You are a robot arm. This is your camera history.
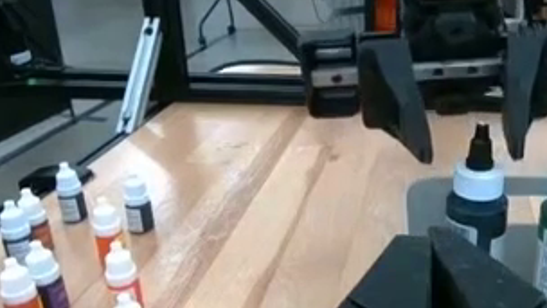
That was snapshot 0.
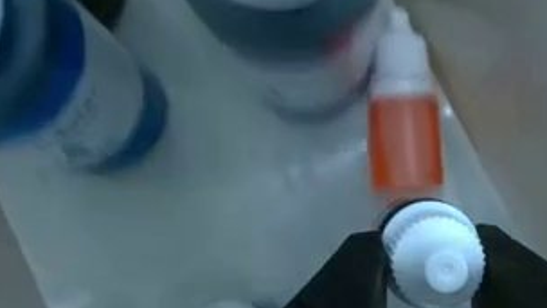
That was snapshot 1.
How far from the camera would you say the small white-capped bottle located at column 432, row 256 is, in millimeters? 83 mm
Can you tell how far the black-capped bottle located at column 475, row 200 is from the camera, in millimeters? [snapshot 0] 302 mm
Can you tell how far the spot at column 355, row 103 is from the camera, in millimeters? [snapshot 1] 162 mm
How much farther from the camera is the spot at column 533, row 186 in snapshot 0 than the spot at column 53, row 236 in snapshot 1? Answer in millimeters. 152 mm
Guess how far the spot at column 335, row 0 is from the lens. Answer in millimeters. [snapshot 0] 2710 mm
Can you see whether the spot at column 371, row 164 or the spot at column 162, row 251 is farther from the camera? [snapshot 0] the spot at column 371, row 164
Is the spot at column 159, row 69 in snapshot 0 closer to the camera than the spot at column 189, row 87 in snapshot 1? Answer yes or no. no
